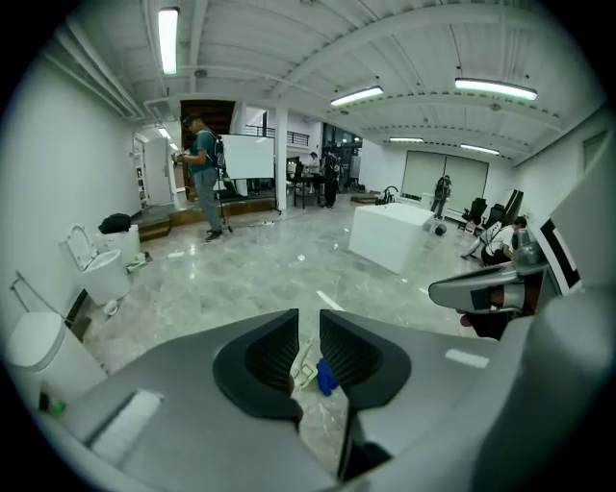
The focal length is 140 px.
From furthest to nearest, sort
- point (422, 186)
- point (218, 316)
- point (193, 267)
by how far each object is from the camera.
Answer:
1. point (422, 186)
2. point (193, 267)
3. point (218, 316)

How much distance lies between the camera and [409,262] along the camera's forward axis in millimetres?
1525

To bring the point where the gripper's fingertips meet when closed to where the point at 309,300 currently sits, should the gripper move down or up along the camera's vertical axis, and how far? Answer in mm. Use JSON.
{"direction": "down", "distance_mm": 407}

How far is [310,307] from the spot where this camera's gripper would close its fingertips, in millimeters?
997

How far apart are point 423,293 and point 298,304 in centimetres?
115.5

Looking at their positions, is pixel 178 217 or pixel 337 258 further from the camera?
pixel 178 217

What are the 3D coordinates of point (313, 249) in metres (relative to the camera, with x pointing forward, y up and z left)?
(1.825, -0.105, -0.037)

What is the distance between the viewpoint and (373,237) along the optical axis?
5.026 feet

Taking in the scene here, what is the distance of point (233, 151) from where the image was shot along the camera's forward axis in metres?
2.32

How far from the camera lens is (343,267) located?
1.49 metres

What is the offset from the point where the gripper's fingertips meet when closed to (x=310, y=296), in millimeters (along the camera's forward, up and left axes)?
(1003, -390, 8)

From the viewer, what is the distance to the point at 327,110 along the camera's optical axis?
3233mm

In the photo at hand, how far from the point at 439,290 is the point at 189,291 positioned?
153.0 centimetres

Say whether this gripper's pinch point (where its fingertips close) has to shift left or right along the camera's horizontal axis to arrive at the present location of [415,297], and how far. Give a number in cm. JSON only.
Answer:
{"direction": "right", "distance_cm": 92.7}

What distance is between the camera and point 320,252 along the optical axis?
1.76 metres

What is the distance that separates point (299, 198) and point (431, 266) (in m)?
3.55

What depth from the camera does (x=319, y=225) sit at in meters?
2.67

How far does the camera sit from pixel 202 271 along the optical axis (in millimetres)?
1268

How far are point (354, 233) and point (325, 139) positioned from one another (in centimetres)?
743.1

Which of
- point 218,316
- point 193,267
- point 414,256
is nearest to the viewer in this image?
point 218,316

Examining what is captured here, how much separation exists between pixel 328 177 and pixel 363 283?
10.284ft

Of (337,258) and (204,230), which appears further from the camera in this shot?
(204,230)

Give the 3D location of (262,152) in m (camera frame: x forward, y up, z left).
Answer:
(2.645, 1.842, 0.994)

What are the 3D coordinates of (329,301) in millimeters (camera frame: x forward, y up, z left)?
(1074, -470, -150)

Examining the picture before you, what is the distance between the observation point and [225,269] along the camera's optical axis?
4.376 ft

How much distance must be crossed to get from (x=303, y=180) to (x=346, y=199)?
2.48 meters
